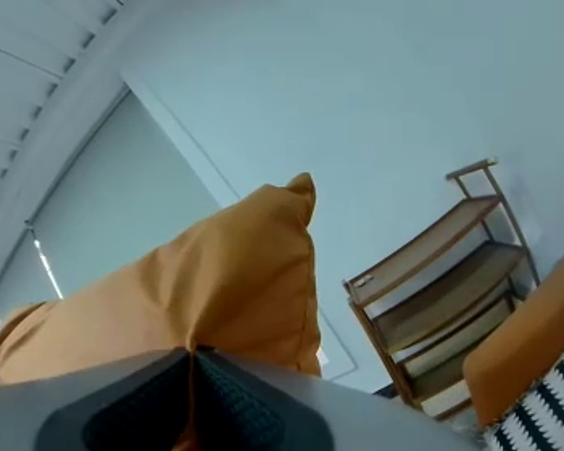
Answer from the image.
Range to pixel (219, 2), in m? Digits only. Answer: 1.189
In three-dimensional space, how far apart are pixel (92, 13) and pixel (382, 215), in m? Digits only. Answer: 2.203
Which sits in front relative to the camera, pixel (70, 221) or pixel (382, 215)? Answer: pixel (382, 215)
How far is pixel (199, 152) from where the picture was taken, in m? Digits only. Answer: 1.219
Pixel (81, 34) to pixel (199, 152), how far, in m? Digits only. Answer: 1.354
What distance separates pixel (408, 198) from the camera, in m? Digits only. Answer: 1.142
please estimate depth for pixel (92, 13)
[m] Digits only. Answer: 1.008
